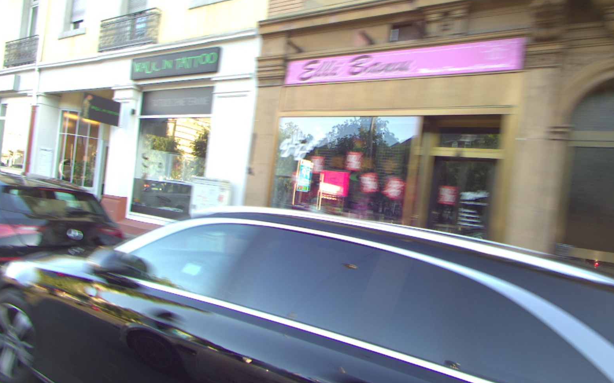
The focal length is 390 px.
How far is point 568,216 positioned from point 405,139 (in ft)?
26.1

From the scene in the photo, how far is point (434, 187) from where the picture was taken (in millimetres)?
6622

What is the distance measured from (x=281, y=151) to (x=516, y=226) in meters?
4.21

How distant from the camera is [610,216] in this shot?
16.1 feet

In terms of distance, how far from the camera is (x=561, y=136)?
198 inches

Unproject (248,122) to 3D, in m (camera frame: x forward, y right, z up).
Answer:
(7.74, -1.17, 1.31)

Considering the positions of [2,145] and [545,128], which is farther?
[2,145]

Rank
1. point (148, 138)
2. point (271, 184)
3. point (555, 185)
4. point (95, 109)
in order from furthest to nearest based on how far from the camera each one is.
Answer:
point (148, 138) > point (95, 109) > point (271, 184) > point (555, 185)

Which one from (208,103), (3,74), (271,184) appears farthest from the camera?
(3,74)

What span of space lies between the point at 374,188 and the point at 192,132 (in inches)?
360

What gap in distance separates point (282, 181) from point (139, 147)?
489 cm

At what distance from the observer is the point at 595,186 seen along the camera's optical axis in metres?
5.01

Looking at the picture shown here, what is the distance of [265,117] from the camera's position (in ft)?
24.5

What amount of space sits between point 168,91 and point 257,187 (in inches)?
155

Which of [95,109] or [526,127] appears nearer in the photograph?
[526,127]

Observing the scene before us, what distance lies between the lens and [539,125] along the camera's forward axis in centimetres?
507

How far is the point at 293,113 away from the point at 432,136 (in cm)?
248

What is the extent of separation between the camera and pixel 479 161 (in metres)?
6.24

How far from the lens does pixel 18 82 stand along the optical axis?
43.3ft

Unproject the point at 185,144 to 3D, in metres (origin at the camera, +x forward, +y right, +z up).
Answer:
(13.36, -4.18, 1.56)

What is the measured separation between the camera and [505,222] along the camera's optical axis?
5177 mm

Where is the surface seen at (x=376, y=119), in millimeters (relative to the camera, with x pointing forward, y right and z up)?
(6718, 1185, 1195)

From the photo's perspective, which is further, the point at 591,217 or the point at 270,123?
the point at 270,123
